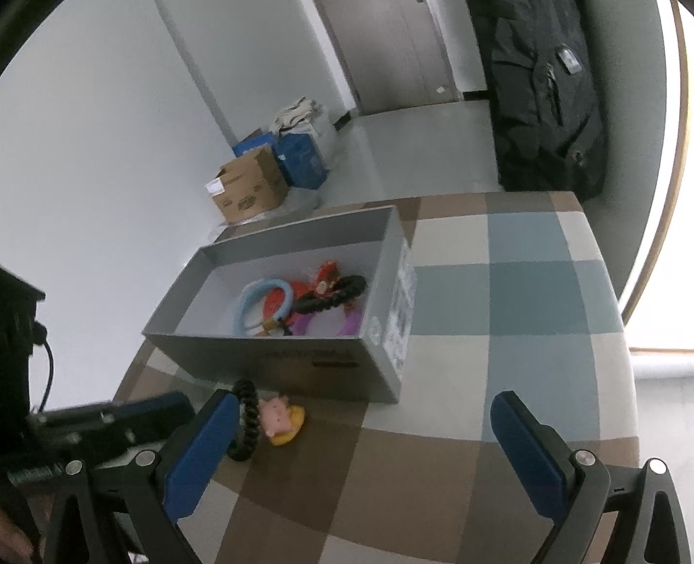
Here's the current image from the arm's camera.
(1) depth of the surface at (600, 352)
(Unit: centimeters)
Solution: 11.9 cm.
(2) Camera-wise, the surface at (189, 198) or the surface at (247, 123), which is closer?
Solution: The surface at (189, 198).
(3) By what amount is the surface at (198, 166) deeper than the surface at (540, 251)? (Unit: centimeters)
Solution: 92.5 cm.
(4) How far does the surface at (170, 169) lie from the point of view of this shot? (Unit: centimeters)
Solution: 99.4 cm.
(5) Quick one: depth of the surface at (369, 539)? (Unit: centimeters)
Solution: 10.3 cm.
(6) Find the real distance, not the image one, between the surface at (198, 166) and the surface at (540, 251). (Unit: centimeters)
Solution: 129.6 cm.
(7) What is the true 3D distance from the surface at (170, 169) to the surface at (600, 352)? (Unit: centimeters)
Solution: 131.2 cm.
